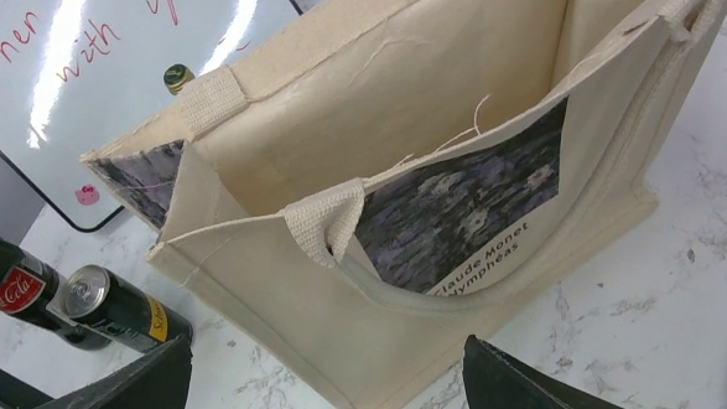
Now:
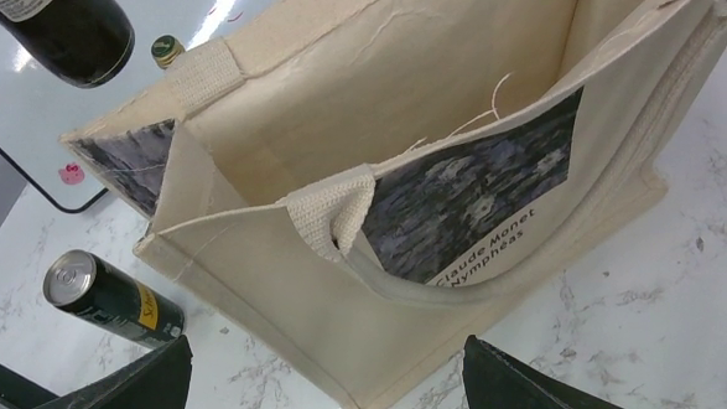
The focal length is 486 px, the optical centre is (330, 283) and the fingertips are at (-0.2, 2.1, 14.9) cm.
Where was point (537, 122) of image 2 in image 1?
[524, 139]
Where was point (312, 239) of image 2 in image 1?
[308, 246]
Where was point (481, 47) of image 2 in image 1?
[469, 71]
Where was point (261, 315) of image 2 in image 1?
[265, 321]
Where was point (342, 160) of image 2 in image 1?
[340, 176]
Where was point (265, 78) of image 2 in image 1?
[267, 102]
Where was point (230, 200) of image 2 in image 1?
[234, 212]
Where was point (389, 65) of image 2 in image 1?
[383, 88]
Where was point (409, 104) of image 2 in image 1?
[403, 124]
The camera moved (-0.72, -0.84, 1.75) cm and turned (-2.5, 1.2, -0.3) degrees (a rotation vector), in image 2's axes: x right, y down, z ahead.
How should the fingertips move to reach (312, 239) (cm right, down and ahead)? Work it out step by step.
Match in image 1: (308, 246)
Lens distortion: small
With the camera's turn undone = (308, 246) rotated by (2.5, -1.2, 0.3) degrees = (298, 224)
Parallax in y = 224 - 239 = -15 px
Pixels from centre = 224 - 283 = -59 px
Depth = (focal length * move down - pixels from centre * move ahead) / parallax = (486 * (-0.84) - (-59) * 1.75) / (-15) = (-408.24 - (-103.25)) / (-15) = -304.99 / (-15) = 20.3 cm
Right of the camera = (x - centre x) * depth / focal length = (312 - 330) * 20.3 / 486 = -0.8 cm
Down from the camera = (y - centre y) * depth / focal length = (239 - 283) * 20.3 / 486 = -1.8 cm
Offset = (right, down, depth) - fingertips = (-0.8, -1.8, 20.3) - (-0.2, 2.1, 14.9) = (-0.6, -3.9, 5.4) cm
Is that point where the fingertips would close? no
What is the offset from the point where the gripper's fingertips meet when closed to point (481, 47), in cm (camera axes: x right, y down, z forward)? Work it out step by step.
Match in image 1: (469, 71)
Lens distortion: small
With the camera's turn undone = (469, 71) rotated by (2.5, -1.2, 0.3) degrees = (462, 47)
Parallax in x = 462 - 481 = -19 px
Pixels from centre = 462 - 330 = 132 px
Depth = (focal length * move right - pixels from centre * move ahead) / parallax = (486 * (-0.72) - 132 * 1.75) / (-19) = (-349.92 - 231) / (-19) = -580.92 / (-19) = 30.6 cm
Right of the camera: about 9.6 cm
Down from the camera: about -15.0 cm
Offset = (right, down, depth) - fingertips = (9.6, -15.0, 30.6) - (-0.2, 2.1, 14.9) = (9.8, -17.1, 15.7) cm
Is that point where the fingertips would close? no
